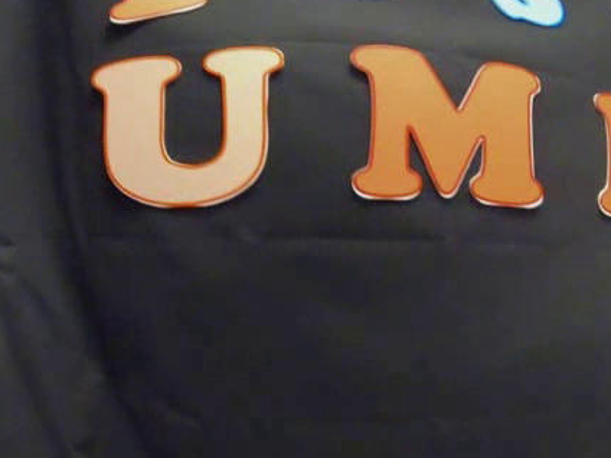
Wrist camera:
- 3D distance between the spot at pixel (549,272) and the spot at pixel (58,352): 92 centimeters
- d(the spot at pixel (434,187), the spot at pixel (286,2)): 43 centimeters
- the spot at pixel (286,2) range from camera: 69 centimeters
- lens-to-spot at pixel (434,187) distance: 74 centimeters
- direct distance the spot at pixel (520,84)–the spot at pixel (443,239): 35 centimeters
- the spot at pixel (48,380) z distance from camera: 71 centimeters
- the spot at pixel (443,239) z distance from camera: 76 centimeters
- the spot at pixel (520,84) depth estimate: 72 centimeters
